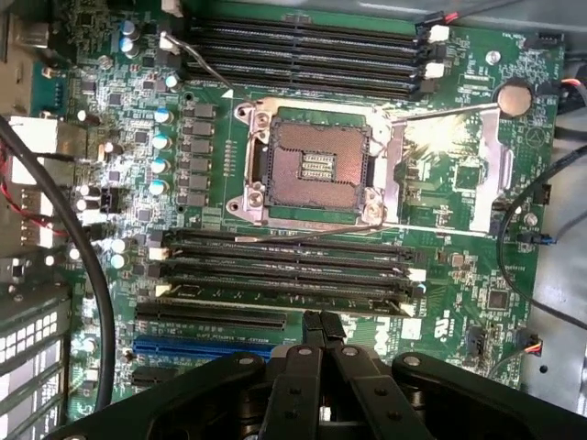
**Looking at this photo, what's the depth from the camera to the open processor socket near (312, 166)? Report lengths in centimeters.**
21.5 cm

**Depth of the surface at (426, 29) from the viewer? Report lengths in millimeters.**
200 mm

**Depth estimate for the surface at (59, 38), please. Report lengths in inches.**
7.6 in

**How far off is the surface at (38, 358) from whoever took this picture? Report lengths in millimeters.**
196 mm

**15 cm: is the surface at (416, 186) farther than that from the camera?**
Yes

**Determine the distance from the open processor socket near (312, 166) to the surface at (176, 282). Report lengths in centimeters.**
10.5 cm

